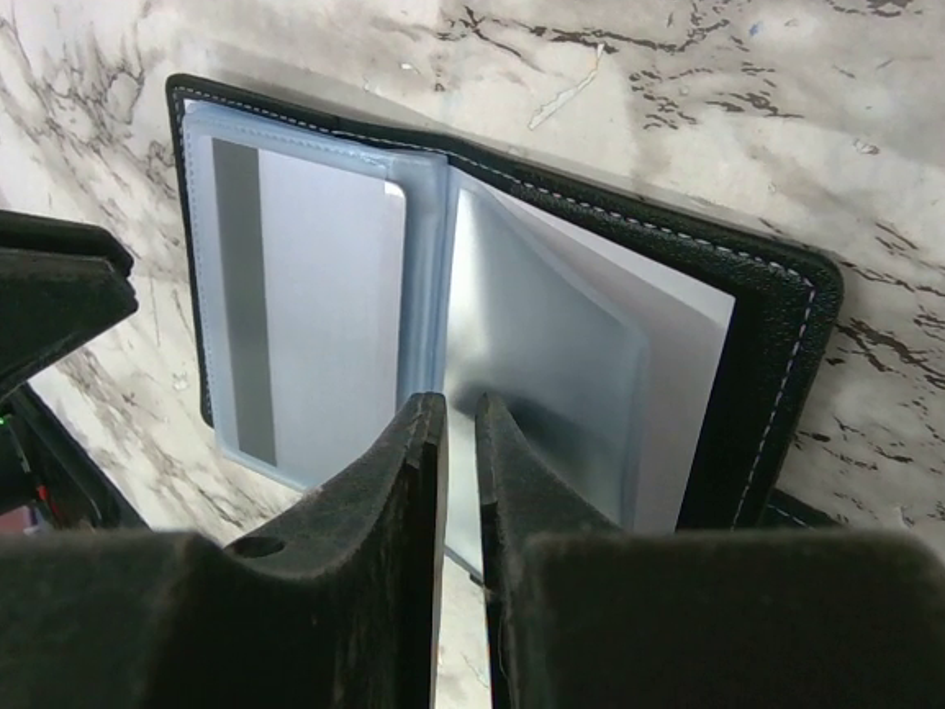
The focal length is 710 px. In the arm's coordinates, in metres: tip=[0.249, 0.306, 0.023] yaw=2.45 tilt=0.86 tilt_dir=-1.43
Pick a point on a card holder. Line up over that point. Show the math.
Card holder: pixel (585, 303)
Where the gripper would land: (491, 394)
Offset right in the image ≈ 0.027 m
Offset up in the image ≈ 0.028 m
Image right, in the arm's axes = (cos(yaw), sin(yaw)) = (cos(2.45), sin(2.45)) = (-0.770, 0.638)
Image up, in the arm's axes = (-sin(yaw), cos(yaw)) = (-0.638, -0.770)
Move = offset right × image right + offset up × image up = 0.027 × (-0.770, 0.638) + 0.028 × (-0.638, -0.770) = (-0.039, -0.004) m
Target = tip + move = (0.249, 0.306) + (-0.039, -0.004) = (0.210, 0.302) m
Length of the move = √((-0.039)² + (-0.004)²) = 0.039 m
Already lined up (within 0.02 m)? 0.039 ≥ 0.02, so no
